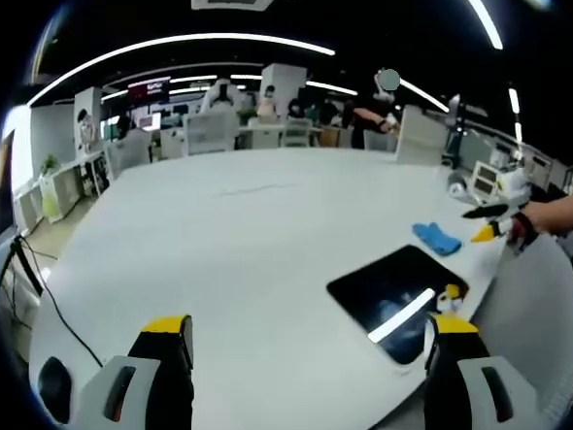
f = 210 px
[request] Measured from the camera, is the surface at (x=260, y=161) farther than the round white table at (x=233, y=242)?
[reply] Yes
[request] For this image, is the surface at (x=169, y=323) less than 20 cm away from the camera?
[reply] Yes
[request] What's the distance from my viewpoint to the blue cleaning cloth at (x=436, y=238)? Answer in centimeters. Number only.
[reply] 36.8
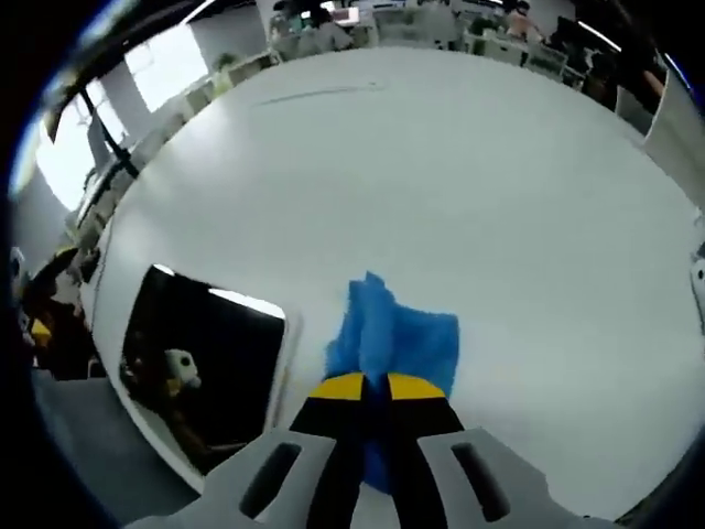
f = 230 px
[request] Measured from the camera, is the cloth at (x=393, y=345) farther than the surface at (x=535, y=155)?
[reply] No
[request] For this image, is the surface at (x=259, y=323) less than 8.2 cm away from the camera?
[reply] No
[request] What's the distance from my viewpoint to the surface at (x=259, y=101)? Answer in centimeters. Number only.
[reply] 39.9
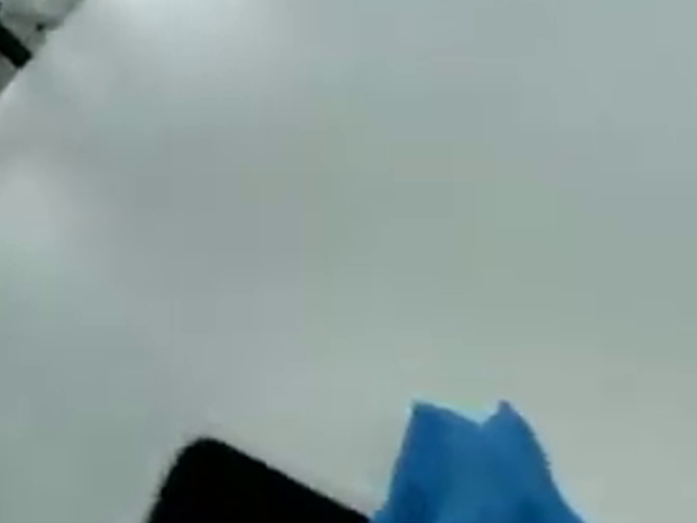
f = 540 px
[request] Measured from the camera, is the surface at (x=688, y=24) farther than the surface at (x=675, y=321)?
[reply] Yes
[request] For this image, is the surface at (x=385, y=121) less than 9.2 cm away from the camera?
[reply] No
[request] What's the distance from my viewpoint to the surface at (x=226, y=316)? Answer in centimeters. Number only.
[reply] 19.2
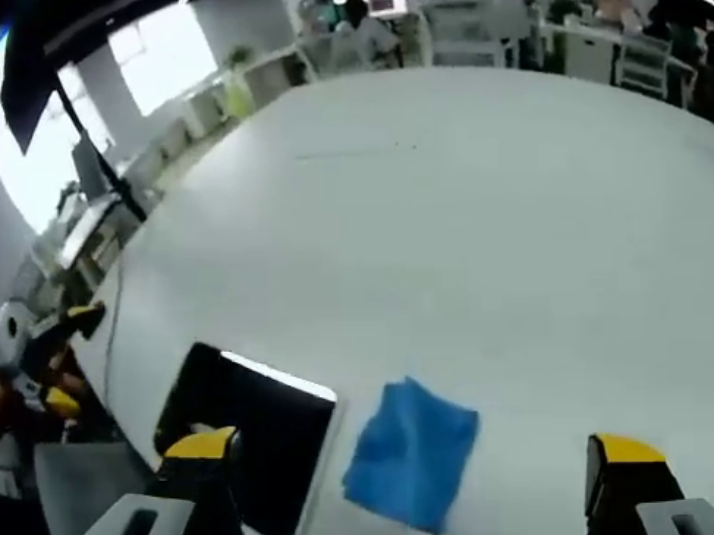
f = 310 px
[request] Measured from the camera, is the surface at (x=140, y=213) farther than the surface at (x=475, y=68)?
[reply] Yes
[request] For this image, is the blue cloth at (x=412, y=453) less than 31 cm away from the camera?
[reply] Yes
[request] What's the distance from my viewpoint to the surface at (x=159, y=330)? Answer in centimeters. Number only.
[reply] 40.7
